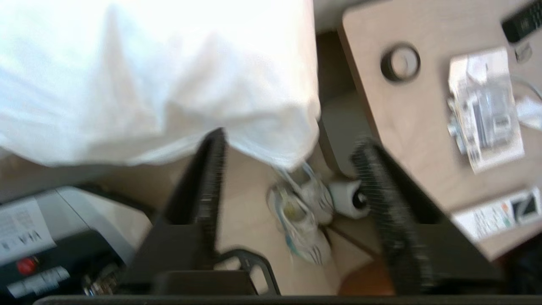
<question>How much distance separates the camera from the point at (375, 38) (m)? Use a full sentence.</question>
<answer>The range from the camera to the point at (375, 38) is 0.410 m.</answer>
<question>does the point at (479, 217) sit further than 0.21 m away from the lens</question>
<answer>yes</answer>
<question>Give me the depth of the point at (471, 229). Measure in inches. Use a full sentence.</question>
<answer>Seen from the camera, the point at (471, 229) lies at a depth of 15.2 in.</answer>
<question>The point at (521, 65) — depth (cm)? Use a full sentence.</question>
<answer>The point at (521, 65) appears at a camera distance of 40.6 cm.</answer>
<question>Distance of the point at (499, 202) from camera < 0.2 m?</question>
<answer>no</answer>
